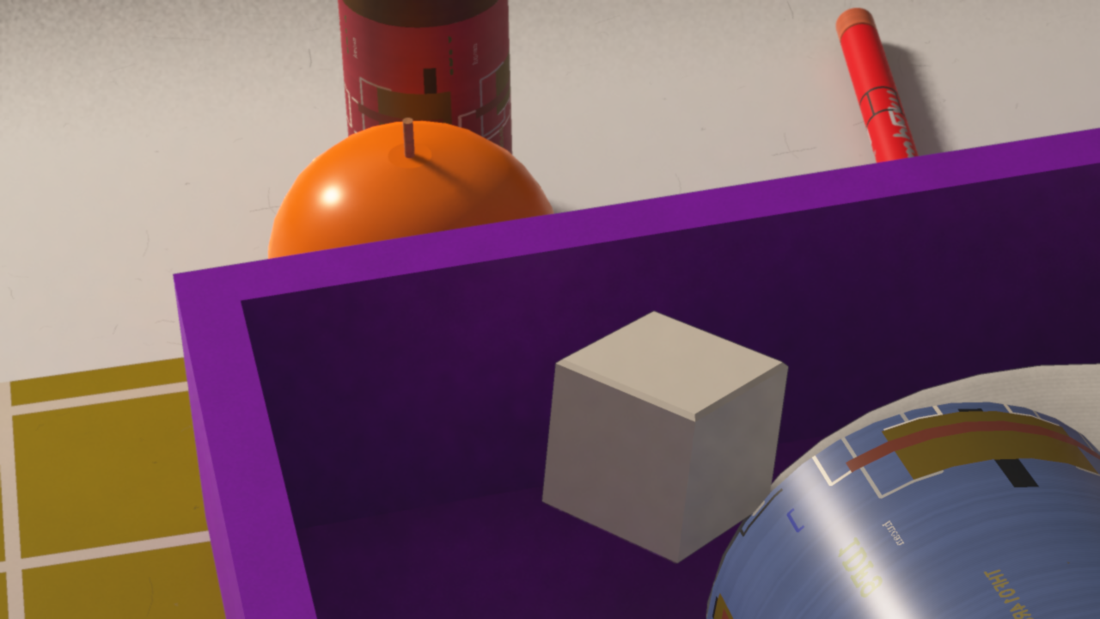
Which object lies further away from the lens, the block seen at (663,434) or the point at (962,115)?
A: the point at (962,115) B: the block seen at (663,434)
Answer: A
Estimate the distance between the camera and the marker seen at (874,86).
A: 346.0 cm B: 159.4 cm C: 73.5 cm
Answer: C
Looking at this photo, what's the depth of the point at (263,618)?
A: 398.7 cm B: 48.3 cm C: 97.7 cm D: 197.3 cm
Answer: B
